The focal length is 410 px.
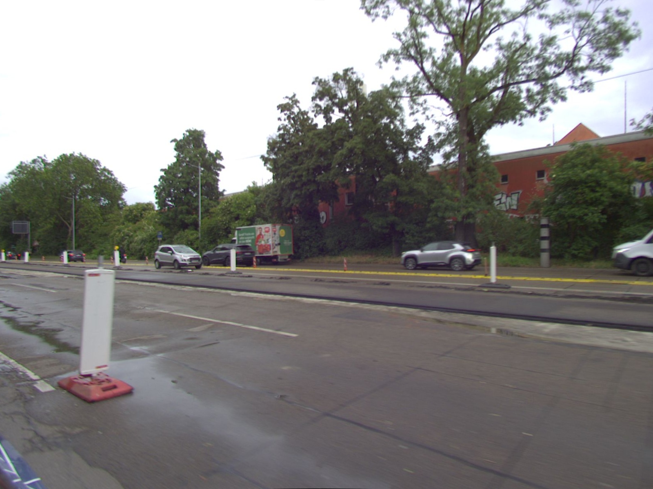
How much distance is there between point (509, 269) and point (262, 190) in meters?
24.6

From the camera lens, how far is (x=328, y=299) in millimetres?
11704

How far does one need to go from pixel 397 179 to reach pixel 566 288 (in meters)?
15.6

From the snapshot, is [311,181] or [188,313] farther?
[311,181]

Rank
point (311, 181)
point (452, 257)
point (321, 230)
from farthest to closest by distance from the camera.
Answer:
point (321, 230) > point (311, 181) > point (452, 257)

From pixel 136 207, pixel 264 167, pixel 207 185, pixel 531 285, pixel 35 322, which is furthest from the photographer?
pixel 136 207

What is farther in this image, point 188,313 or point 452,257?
point 452,257

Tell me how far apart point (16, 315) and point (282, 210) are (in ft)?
74.6

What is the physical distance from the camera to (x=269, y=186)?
3834cm

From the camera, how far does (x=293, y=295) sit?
12.7 metres

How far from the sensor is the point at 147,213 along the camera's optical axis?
2396 inches

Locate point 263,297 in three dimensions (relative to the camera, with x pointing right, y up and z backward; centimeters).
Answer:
(-203, -165, -1308)

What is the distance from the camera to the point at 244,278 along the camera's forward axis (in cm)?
2040

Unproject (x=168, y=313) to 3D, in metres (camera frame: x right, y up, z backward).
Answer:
(-3.85, -1.63, -9.88)

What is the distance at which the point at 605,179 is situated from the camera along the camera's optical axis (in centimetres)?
1865

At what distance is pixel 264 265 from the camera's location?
25.5 metres

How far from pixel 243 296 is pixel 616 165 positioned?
1922 centimetres

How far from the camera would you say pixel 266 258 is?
29.7m

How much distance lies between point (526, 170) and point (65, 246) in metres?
71.8

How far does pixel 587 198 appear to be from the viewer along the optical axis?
1895 centimetres

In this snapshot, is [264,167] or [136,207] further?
[136,207]

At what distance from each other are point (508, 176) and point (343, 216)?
12454 mm

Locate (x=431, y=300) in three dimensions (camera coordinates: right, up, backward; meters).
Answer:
(2.73, -1.40, -10.60)
